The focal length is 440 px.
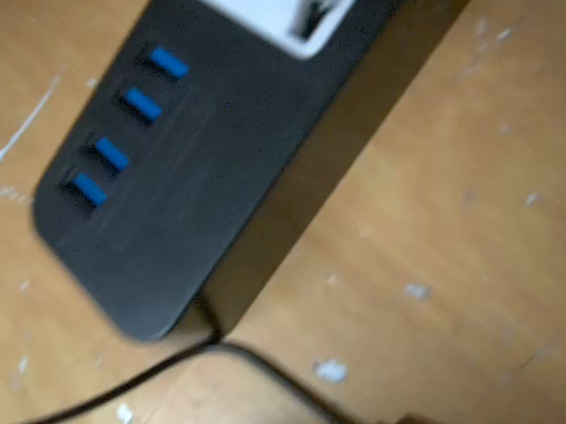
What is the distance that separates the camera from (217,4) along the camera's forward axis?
0.300 feet

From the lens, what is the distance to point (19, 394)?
12.2 cm

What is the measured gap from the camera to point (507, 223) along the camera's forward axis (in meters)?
0.098

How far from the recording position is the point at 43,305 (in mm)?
125

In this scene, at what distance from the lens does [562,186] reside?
0.097m

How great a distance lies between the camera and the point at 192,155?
0.285 feet

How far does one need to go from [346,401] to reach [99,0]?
0.134 m

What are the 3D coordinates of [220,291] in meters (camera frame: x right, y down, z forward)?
(-0.013, 0.015, 0.089)

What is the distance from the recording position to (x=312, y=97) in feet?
0.268

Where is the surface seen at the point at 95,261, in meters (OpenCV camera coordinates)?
(-0.040, 0.010, 0.088)

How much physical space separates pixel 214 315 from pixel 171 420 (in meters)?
0.035

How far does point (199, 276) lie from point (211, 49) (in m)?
0.042

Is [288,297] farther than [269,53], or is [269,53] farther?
[288,297]

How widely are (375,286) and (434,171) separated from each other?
0.026 m

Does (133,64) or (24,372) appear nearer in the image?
(133,64)

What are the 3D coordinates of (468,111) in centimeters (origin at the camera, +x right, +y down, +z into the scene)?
(3.8, -1.9, 10.5)

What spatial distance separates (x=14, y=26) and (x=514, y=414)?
7.20 inches

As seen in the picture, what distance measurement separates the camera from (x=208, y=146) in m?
0.086

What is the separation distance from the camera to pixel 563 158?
0.098 metres

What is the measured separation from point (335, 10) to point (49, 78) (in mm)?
105
